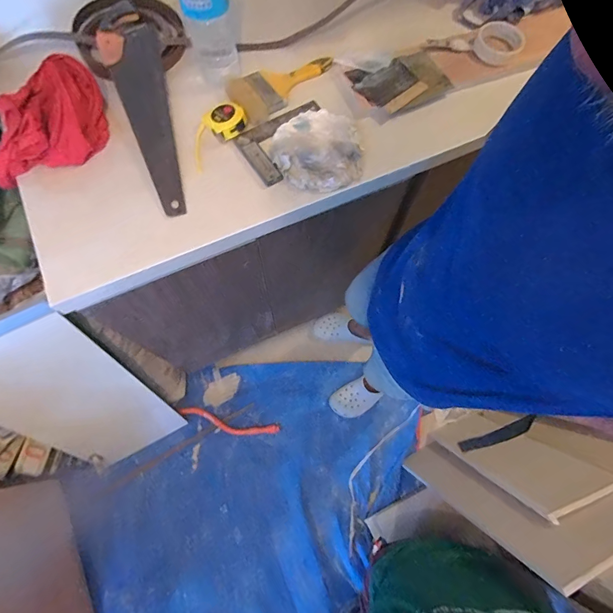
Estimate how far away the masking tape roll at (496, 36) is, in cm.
76.5
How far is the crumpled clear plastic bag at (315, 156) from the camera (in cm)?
67.9
